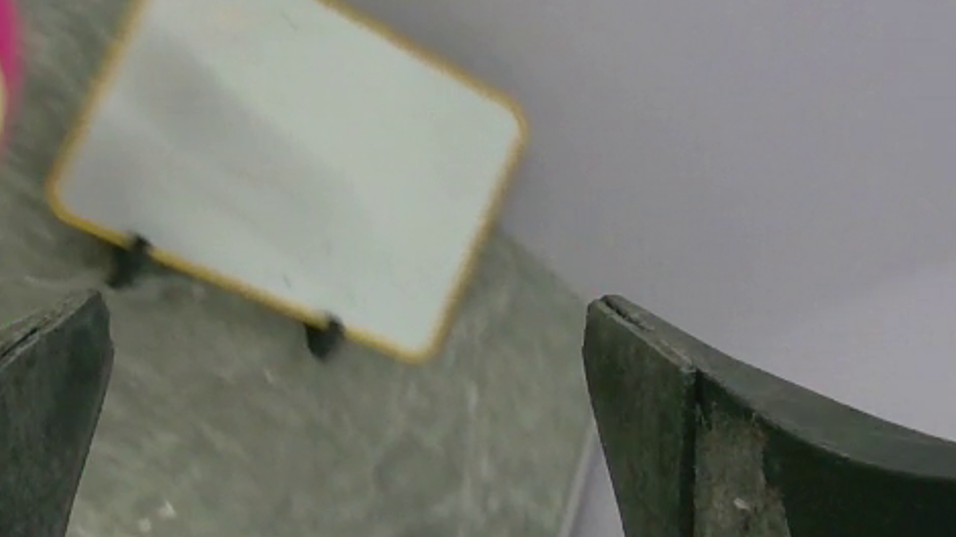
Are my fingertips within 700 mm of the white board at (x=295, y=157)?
yep
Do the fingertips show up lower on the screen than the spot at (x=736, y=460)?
nope
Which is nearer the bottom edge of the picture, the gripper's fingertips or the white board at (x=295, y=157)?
the gripper's fingertips
